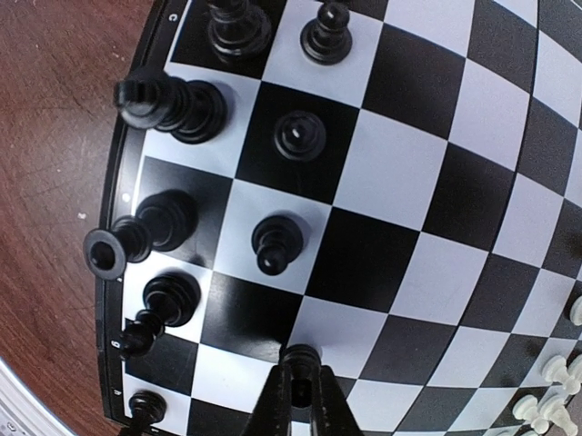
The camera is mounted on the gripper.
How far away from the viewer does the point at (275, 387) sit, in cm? 7.7cm
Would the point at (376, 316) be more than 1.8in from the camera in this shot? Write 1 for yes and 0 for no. 1
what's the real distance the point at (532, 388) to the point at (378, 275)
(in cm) 12.8cm
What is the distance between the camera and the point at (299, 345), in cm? 10.6cm
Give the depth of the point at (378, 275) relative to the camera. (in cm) 10.0cm
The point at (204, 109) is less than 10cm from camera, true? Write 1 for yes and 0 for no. 1
